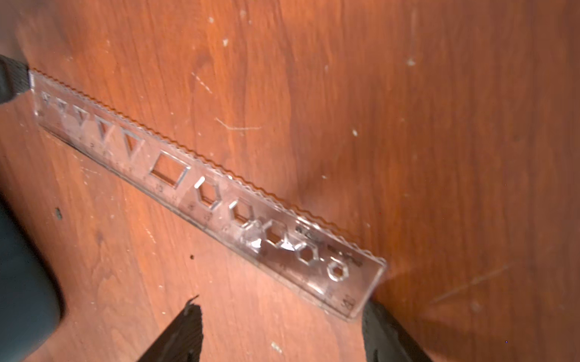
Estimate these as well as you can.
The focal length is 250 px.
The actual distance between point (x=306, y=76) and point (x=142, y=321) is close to seventeen centimetres.
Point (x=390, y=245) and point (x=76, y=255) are twenty centimetres apart.
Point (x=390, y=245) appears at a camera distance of eight centimetres.
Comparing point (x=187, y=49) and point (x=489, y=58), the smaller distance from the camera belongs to point (x=489, y=58).
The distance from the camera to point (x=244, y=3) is eight centimetres.
